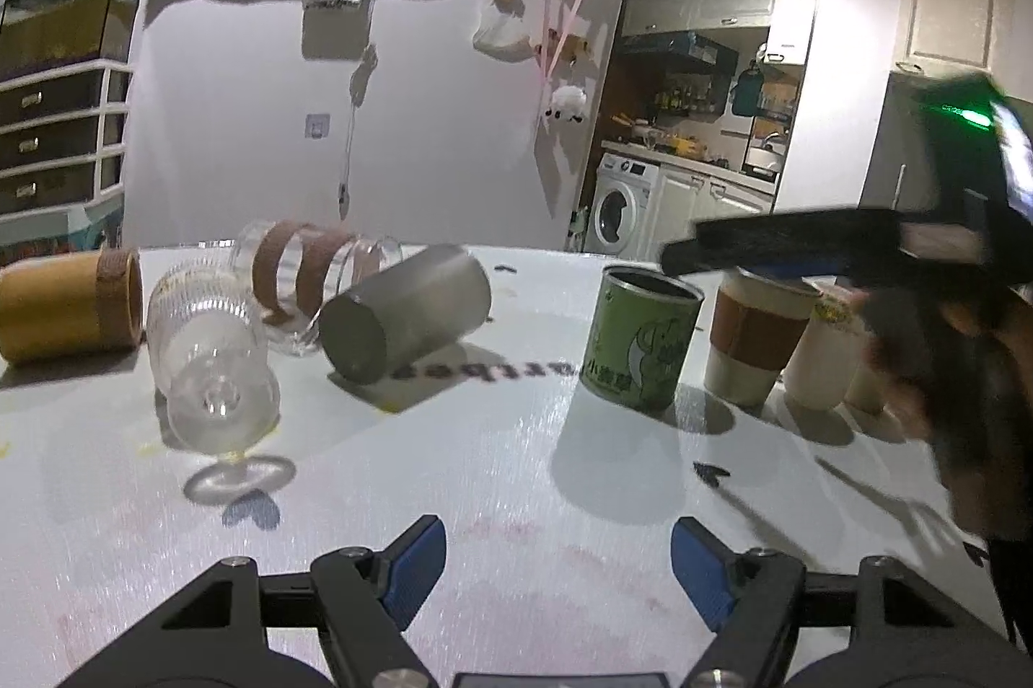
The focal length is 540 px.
the grey metal cup located at (406, 323) - width = 6.3 centimeters
depth reading for the white table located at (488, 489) = 26.4 centimeters
camera-to-green printed cup located at (644, 348) distance = 35.0 centimeters
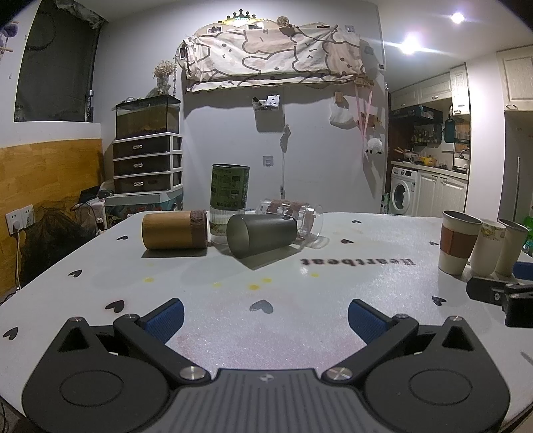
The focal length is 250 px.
the bamboo cup located at (175, 230) - width = 7.2 centimeters
depth reading for the sleeved cup located at (458, 245) = 32.8 centimeters
camera-to-white table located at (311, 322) distance = 26.6 centimeters
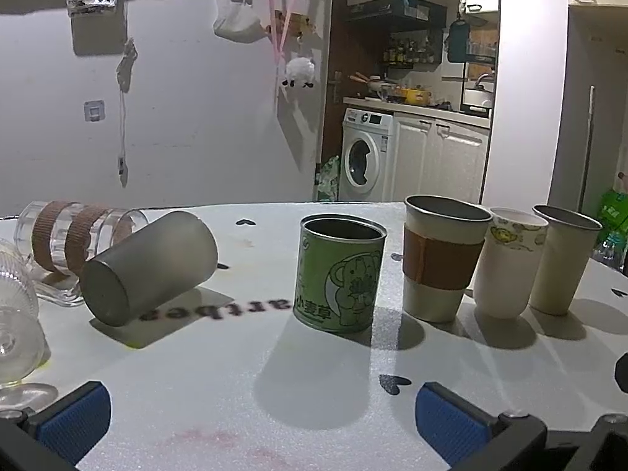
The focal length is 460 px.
depth reading for the grey metal cup located at (147, 275) = 36.2 centimeters
camera-to-white table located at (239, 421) distance = 27.3 centimeters
